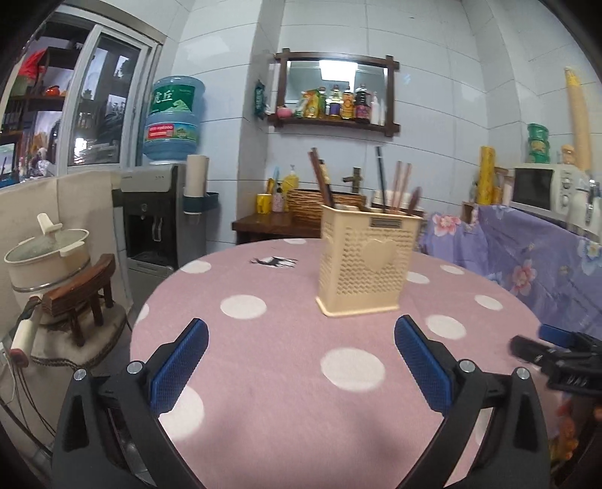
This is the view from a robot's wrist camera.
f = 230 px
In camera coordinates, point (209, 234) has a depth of 1.078m.
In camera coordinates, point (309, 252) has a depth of 0.623m.
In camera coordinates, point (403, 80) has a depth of 1.046m.
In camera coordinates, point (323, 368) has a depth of 0.228m.
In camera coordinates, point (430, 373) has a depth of 0.069m.
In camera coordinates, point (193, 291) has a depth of 0.364m.
